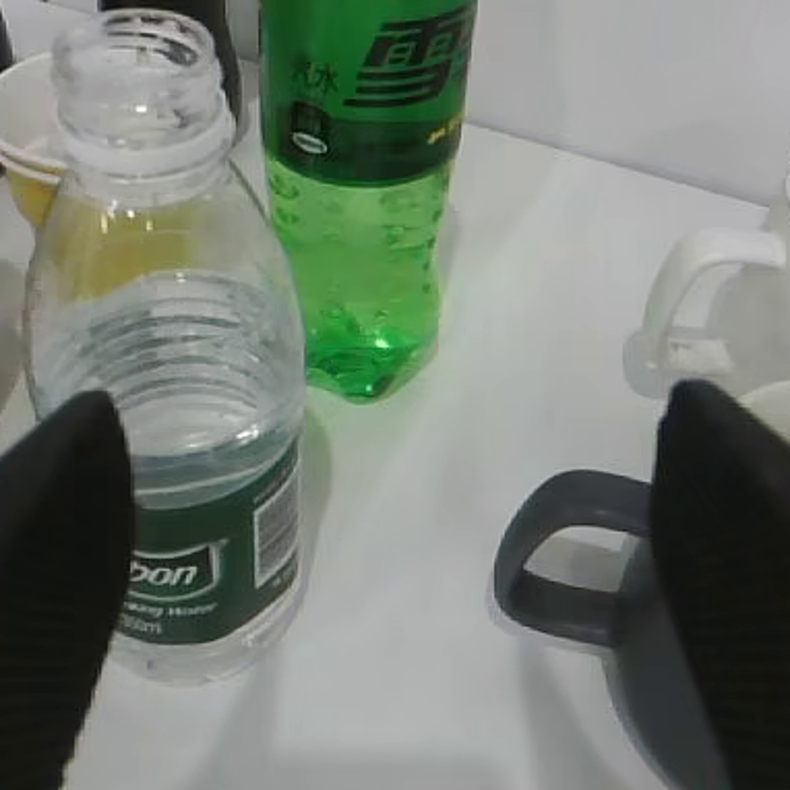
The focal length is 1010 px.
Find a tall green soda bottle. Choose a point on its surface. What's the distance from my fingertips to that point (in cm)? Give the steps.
Where the fingertips would meet: pixel (400, 469), depth ≈ 12.1 cm
Tall green soda bottle: pixel (369, 87), depth ≈ 26.2 cm
Ahead = object depth - fingertip depth = 26.2 - 12.1 = 14.1 cm
Right of the fingertips ≈ -0.9 cm
Down from the fingertips ≈ -6.9 cm
Distance = sqrt(ahead^2 + right^2 + down^2) = sqrt(14.1^2 + (-0.9)^2 + (-6.9)^2) = 15.7 cm
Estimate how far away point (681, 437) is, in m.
0.112
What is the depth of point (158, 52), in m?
0.183
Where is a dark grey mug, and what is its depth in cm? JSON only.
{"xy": [646, 675], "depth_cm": 23.9}
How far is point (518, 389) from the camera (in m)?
0.346
